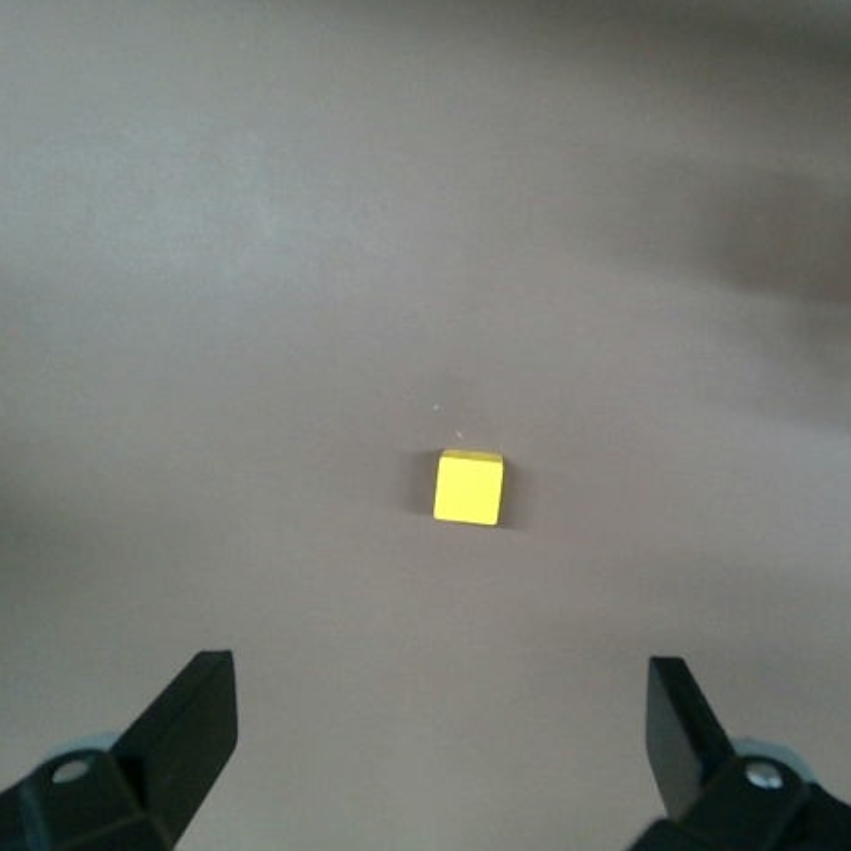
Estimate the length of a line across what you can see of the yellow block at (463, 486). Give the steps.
Actual span ≈ 5.2 cm
Opposite edges: (434, 483), (503, 490)
Apparent span = sqrt((503 - 434)^2 + (490 - 483)^2) = 69 px
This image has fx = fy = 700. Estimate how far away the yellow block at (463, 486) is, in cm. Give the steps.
Distance = focal length * actual span / apparent span = 700 * 5.2 / 69 = 52.8 cm
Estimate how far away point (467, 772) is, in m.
0.613
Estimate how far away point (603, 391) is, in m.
0.582
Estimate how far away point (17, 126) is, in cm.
56.4
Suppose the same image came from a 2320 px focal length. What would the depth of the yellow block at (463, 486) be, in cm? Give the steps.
Distance = focal length * actual span / apparent span = 2320 * 5.2 / 69 = 174.8 cm
